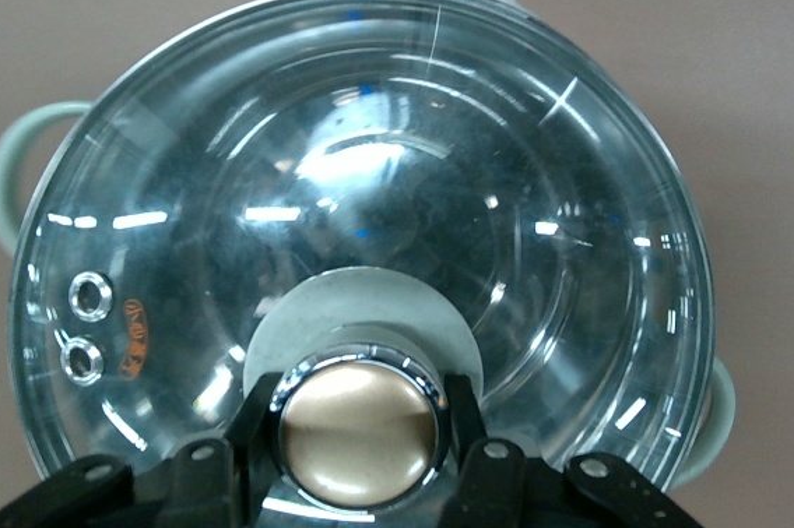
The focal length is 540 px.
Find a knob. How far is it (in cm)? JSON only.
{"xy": [361, 433], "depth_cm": 13.2}
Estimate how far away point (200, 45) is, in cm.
18.2
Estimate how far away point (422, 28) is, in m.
0.186
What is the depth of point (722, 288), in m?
0.343
